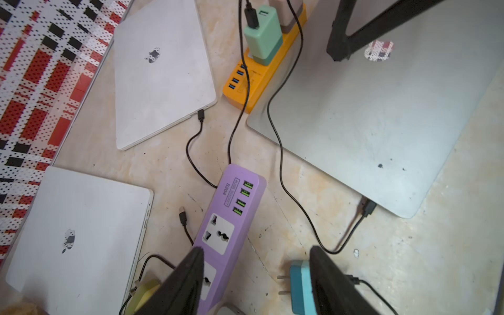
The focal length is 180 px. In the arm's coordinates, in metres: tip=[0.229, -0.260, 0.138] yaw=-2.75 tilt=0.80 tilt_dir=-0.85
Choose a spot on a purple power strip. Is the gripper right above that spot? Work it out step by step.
Purple power strip: pixel (232, 218)
Going straight down, the gripper lands at: (288, 230)
Gap right in the picture ≈ -0.060 m
Gap up in the picture ≈ 0.013 m
Picture right, in the arm's axes = (cos(yaw), sin(yaw)) = (cos(-2.75), sin(-2.75)) = (-0.924, -0.382)
Picture up, in the arm's axes = (-sin(yaw), cos(yaw)) = (0.382, -0.924)
Move = gap right × picture right + gap up × picture up = -0.060 × (-0.924, -0.382) + 0.013 × (0.382, -0.924) = (0.060, 0.011) m
New position = tip + move = (0.229, -0.260) + (0.060, 0.011) = (0.289, -0.249) m
Length of the move = √(0.060² + 0.011²) = 0.061 m
Lined up (within 0.02 m)? 0.061 ≥ 0.02, so no
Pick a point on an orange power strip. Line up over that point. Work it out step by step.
Orange power strip: pixel (256, 78)
Going straight down, the gripper lands at: (288, 230)
Gap right in the picture ≈ -0.028 m
Gap up in the picture ≈ 0.184 m
Picture right, in the arm's axes = (cos(yaw), sin(yaw)) = (cos(-2.75), sin(-2.75)) = (-0.924, -0.382)
Picture up, in the arm's axes = (-sin(yaw), cos(yaw)) = (0.382, -0.924)
Move = gap right × picture right + gap up × picture up = -0.028 × (-0.924, -0.382) + 0.184 × (0.382, -0.924) = (0.096, -0.159) m
New position = tip + move = (0.229, -0.260) + (0.096, -0.159) = (0.325, -0.419) m
Length of the move = √(0.096² + (-0.159)²) = 0.186 m
Lined up before moving (within 0.02 m)? 0.186 ≥ 0.02, so no
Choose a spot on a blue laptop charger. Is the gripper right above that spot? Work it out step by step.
Blue laptop charger: pixel (299, 286)
Going straight down, the gripper lands at: (288, 230)
Gap right in the picture ≈ 0.013 m
Gap up in the picture ≈ -0.045 m
Picture right, in the arm's axes = (cos(yaw), sin(yaw)) = (cos(-2.75), sin(-2.75)) = (-0.924, -0.382)
Picture up, in the arm's axes = (-sin(yaw), cos(yaw)) = (0.382, -0.924)
Move = gap right × picture right + gap up × picture up = 0.013 × (-0.924, -0.382) + (-0.045) × (0.382, -0.924) = (-0.029, 0.037) m
New position = tip + move = (0.229, -0.260) + (-0.029, 0.037) = (0.200, -0.223) m
Length of the move = √((-0.029)² + 0.037²) = 0.047 m
Lined up (within 0.02 m)? 0.047 ≥ 0.02, so no
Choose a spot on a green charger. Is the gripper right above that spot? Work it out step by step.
Green charger: pixel (263, 35)
Going straight down, the gripper lands at: (288, 230)
Gap right in the picture ≈ -0.006 m
Gap up in the picture ≈ 0.201 m
Picture right, in the arm's axes = (cos(yaw), sin(yaw)) = (cos(-2.75), sin(-2.75)) = (-0.924, -0.382)
Picture up, in the arm's axes = (-sin(yaw), cos(yaw)) = (0.382, -0.924)
Move = gap right × picture right + gap up × picture up = -0.006 × (-0.924, -0.382) + 0.201 × (0.382, -0.924) = (0.082, -0.183) m
New position = tip + move = (0.229, -0.260) + (0.082, -0.183) = (0.311, -0.443) m
Length of the move = √(0.082² + (-0.183)²) = 0.201 m
Lined up (within 0.02 m)? 0.201 ≥ 0.02, so no
